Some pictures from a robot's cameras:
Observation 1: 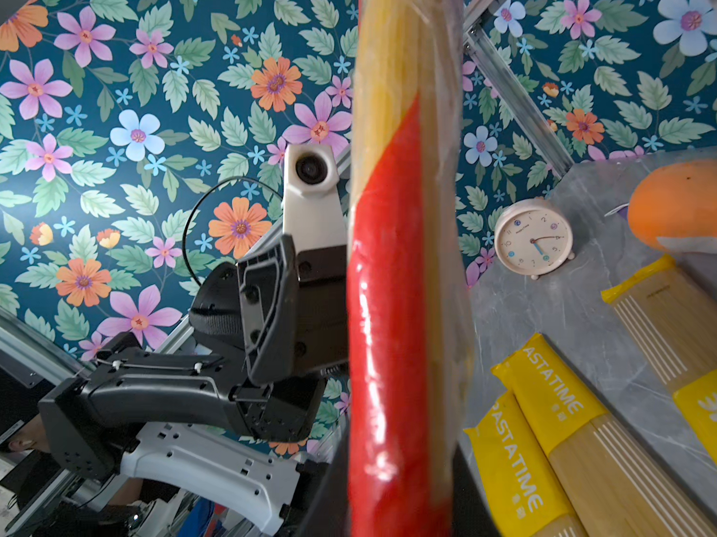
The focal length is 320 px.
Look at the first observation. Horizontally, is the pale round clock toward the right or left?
right
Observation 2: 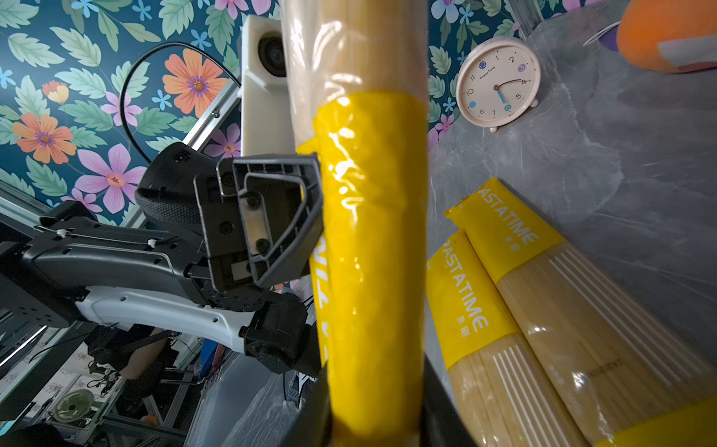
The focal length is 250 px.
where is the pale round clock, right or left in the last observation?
right
